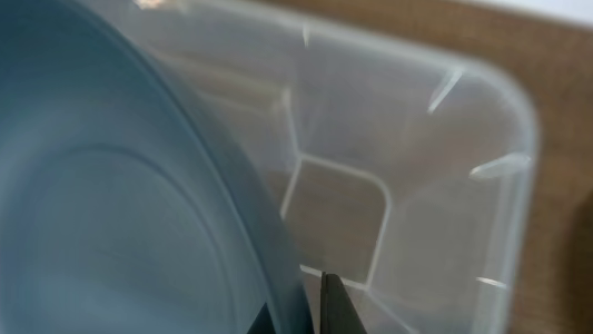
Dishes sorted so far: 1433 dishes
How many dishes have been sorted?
So far, 1433 dishes have been sorted.
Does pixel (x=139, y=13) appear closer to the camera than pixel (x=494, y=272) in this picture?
no
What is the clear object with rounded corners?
A see-through plastic container.
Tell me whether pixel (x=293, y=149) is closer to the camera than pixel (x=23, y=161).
no
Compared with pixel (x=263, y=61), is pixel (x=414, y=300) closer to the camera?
yes
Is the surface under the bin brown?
Yes, the surface is brown.
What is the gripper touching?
The gripper seems to be holding the rim of a blue-grey round dish.
